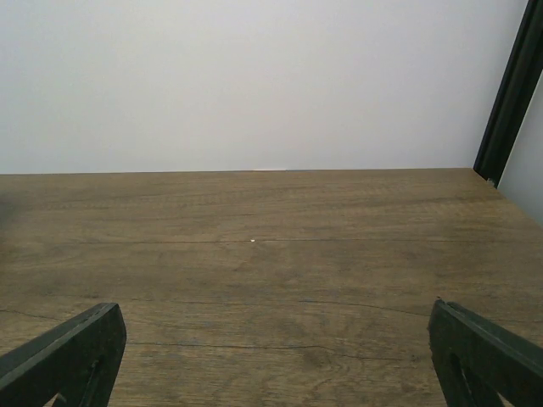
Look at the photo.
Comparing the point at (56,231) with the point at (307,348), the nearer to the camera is the point at (307,348).
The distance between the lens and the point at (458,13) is 411 millimetres.
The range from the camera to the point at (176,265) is 308 millimetres.
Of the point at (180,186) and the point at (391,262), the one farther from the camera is the point at (180,186).
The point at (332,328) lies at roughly 243 millimetres from the camera.
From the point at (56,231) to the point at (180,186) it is 153 millimetres.
